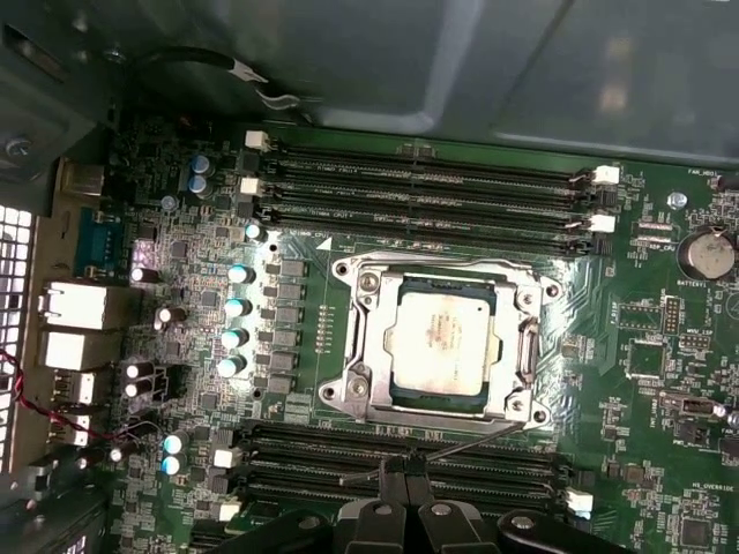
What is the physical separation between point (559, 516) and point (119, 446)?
190 mm

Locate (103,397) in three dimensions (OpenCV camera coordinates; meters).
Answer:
(-0.117, 0.050, 0.200)

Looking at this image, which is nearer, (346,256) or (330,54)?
(330,54)

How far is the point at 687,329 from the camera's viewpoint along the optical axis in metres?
0.203

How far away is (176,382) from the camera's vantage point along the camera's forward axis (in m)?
0.205

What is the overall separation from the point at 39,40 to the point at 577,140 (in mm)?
196

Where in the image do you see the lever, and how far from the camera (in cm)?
(476,443), 19.8 cm

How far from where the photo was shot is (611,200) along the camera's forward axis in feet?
0.613

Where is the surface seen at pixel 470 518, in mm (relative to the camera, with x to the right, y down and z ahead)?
(25, 57, 110)

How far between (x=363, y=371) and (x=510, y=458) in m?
0.075

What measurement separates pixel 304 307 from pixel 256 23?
0.369 feet

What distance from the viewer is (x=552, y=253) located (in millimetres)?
204

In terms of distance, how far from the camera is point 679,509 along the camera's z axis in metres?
0.201

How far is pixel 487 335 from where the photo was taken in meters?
0.197

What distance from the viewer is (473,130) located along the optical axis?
7.73 inches

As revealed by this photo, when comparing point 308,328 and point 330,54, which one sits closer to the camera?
point 330,54

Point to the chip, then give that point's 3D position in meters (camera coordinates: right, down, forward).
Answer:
(442, 342), at (0.032, 0.025, 0.197)

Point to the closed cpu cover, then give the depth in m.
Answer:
(367, 346), 0.200 m

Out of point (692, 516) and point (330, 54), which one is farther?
point (692, 516)

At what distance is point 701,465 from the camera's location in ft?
0.661
